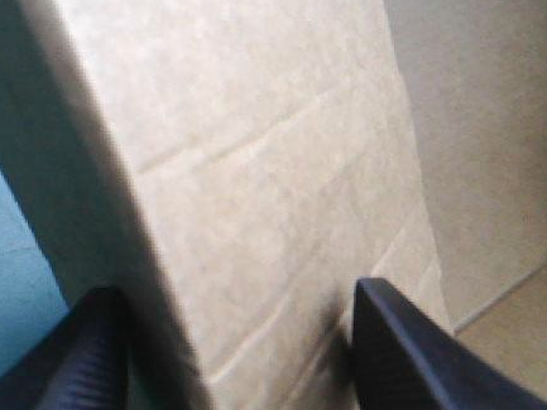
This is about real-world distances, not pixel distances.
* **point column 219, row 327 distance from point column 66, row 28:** 0.052 metres
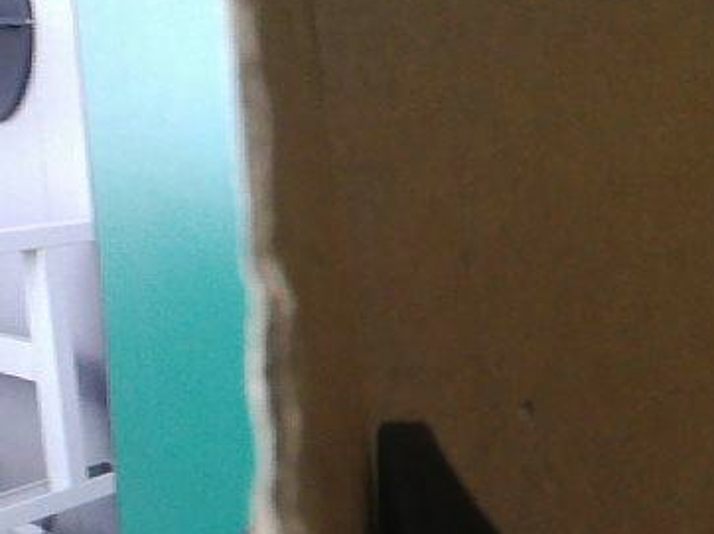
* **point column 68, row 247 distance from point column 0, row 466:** 0.996 metres
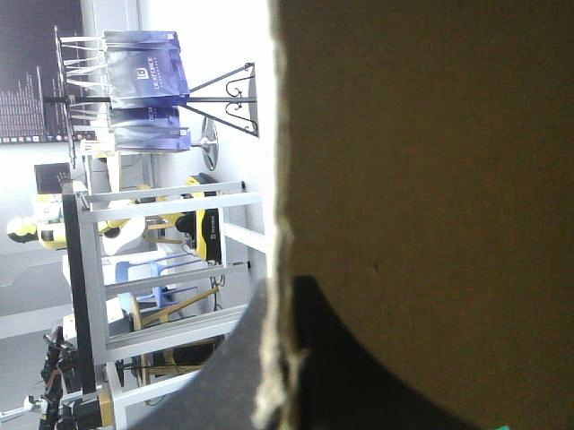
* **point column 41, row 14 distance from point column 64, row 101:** 3.190 metres
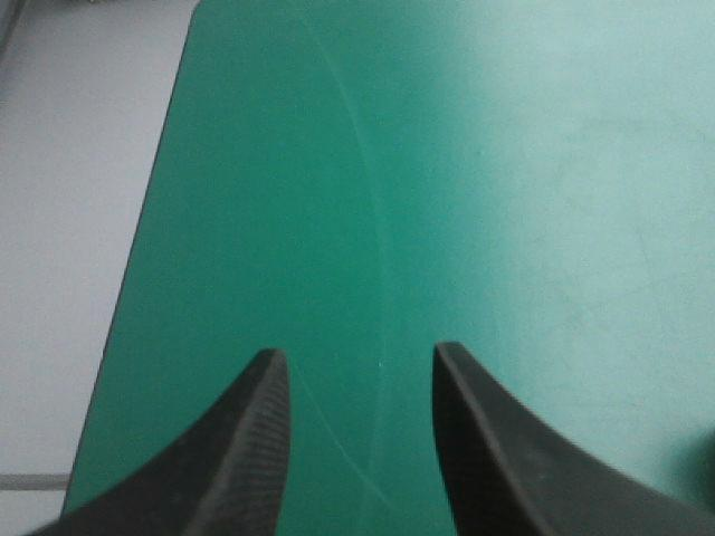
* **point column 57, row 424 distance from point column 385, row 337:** 0.227 metres
